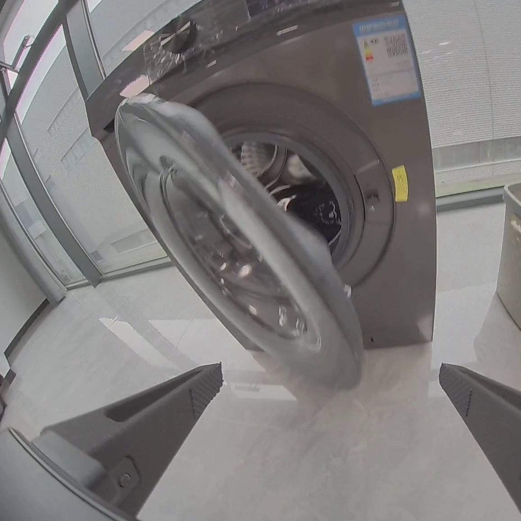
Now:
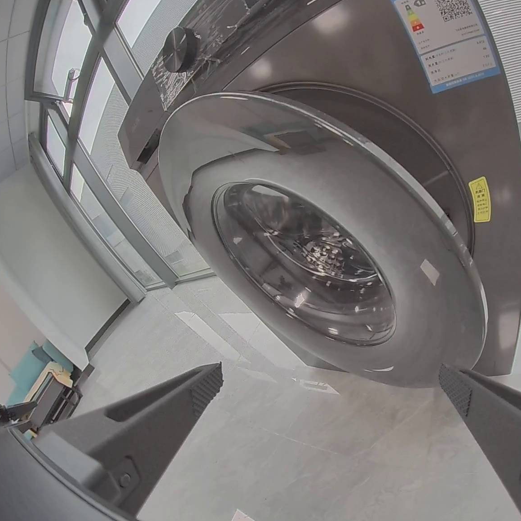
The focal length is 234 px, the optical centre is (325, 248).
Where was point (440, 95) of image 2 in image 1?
[377, 107]
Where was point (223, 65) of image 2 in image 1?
[216, 57]
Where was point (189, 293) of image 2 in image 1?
[114, 291]
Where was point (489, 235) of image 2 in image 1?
[407, 213]
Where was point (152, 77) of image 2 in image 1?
[142, 52]
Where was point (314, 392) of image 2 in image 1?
[254, 375]
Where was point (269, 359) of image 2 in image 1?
[205, 350]
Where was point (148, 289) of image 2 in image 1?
[69, 288]
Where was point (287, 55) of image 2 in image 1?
[271, 60]
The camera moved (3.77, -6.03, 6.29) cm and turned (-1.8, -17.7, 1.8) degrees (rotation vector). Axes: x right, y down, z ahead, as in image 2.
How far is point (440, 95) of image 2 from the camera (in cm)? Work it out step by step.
Match in image 1: (377, 107)
Lens distortion: too large to triangulate
Estimated depth ≈ 17.7 cm
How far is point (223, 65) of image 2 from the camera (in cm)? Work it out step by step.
Match in image 1: (216, 57)
Lens distortion: too large to triangulate
Estimated depth ≈ 21.0 cm
